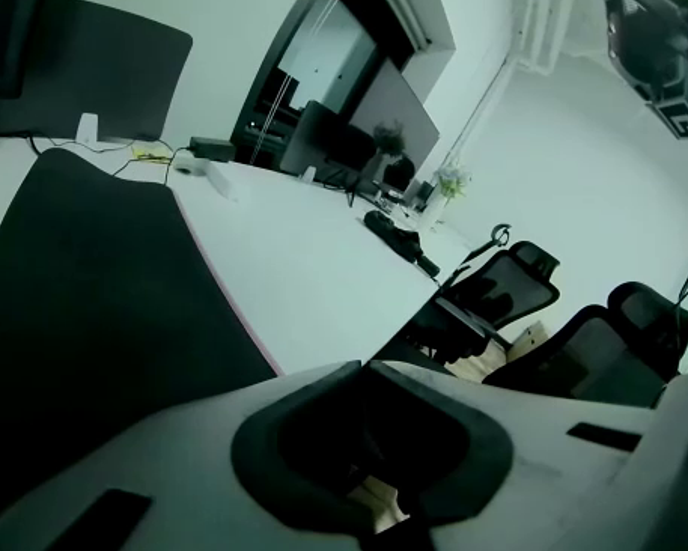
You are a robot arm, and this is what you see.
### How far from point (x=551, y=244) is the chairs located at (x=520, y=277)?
About 141.1 cm.

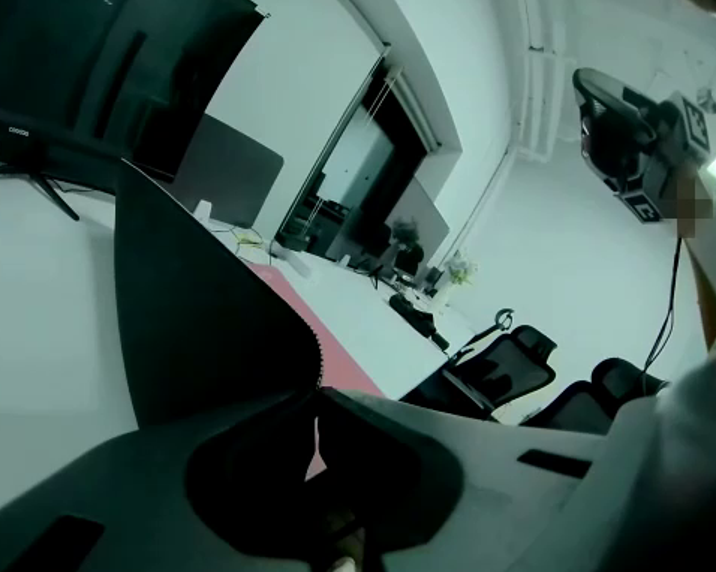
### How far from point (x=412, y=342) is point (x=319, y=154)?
About 84.7 cm.

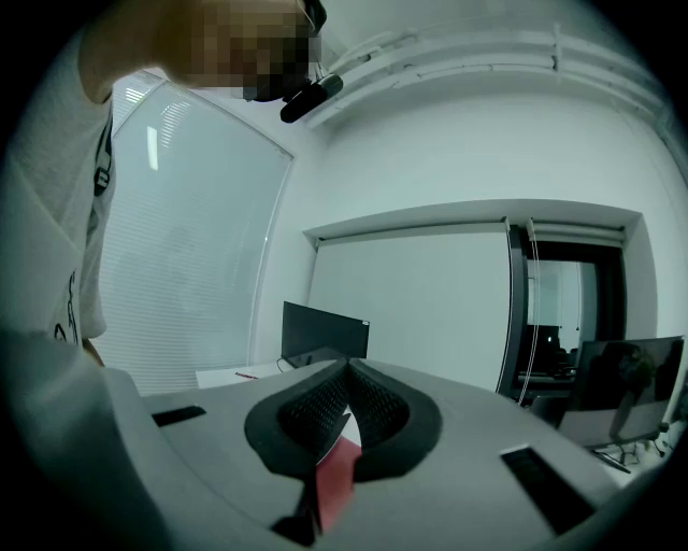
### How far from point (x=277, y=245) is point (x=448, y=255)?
About 115.3 cm.

